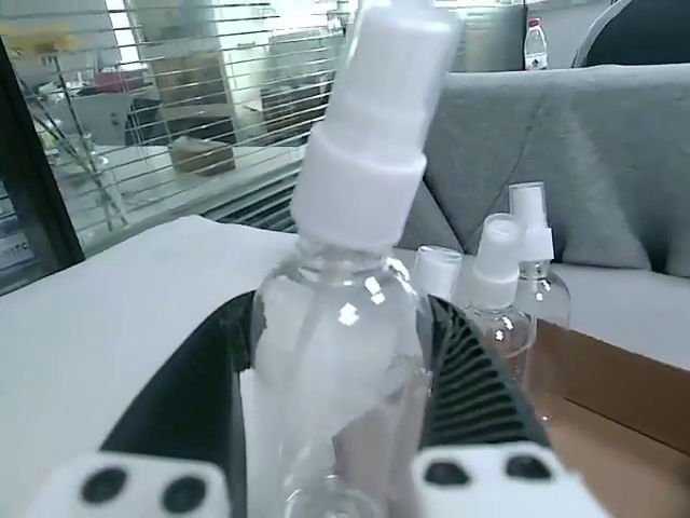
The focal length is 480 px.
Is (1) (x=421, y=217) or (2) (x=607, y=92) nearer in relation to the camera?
(2) (x=607, y=92)

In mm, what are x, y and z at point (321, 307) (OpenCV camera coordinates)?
(-8, 11, 113)

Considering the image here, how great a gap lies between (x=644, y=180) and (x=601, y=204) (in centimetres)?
3.9

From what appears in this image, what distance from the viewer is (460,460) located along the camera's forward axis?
0.080 meters

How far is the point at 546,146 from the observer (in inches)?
17.28

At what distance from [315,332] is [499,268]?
13.1 cm

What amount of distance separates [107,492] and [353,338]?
0.189 ft

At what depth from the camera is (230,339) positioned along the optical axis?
0.120 metres

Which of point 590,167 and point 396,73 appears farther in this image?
point 590,167

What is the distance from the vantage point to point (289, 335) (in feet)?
0.386

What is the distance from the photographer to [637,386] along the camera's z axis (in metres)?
0.284

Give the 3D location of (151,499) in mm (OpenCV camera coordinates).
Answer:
(-30, 35, 72)

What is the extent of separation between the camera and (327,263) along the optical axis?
109 mm

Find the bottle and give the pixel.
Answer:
(334,335)

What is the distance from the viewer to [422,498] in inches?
2.83

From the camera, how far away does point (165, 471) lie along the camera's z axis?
0.077 meters

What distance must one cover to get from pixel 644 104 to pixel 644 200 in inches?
3.14

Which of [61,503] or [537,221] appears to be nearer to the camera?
[61,503]
